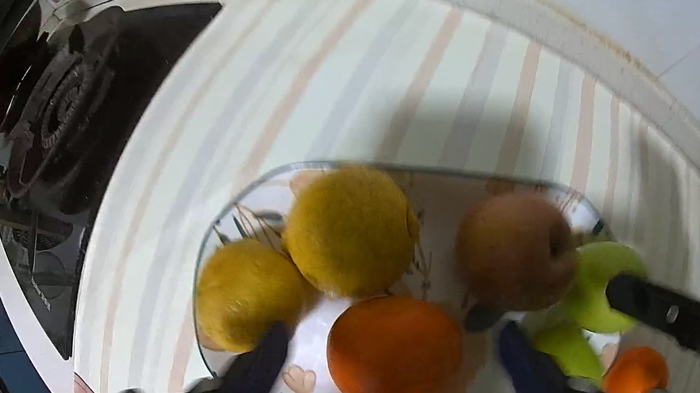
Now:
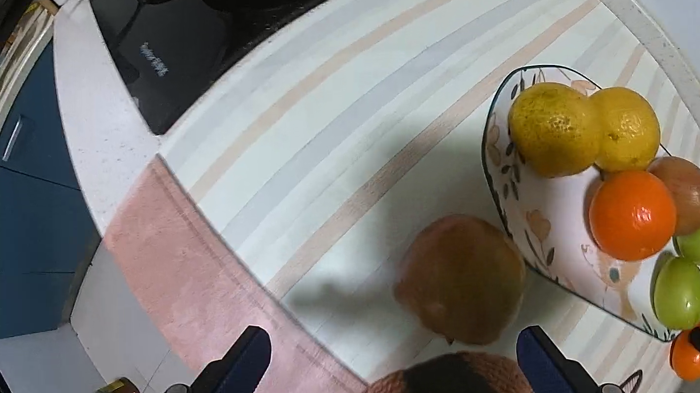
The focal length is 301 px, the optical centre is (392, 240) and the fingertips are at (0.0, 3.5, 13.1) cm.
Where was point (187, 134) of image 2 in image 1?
[80, 354]
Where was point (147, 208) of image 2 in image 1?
out of view
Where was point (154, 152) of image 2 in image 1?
[73, 371]
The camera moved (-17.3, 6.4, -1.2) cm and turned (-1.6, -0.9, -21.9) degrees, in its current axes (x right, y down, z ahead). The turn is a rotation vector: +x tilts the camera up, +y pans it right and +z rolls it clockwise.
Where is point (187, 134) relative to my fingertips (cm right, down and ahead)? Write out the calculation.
Same point in image 1: (80, 354)
Lens distortion: too large to triangulate
Depth ≈ 16.8 cm
Right of the camera ≈ -14.6 cm
Down from the camera ≈ -7.6 cm
Offset = (right, down, depth) - fingertips = (-14.6, -7.6, 16.8) - (0.0, 3.5, 13.1) = (-14.6, -11.1, 3.7) cm
Between the fingers? no
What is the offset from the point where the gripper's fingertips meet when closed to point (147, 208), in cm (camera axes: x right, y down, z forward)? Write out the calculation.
Same point in image 1: out of view, so can't triangulate
Depth ≈ 16.2 cm
Right of the camera ≈ -17.6 cm
Down from the camera ≈ -2.3 cm
Offset = (right, down, depth) - fingertips = (-17.6, -2.3, 16.2) - (0.0, 3.5, 13.1) = (-17.6, -5.8, 3.1) cm
Between the fingers? no
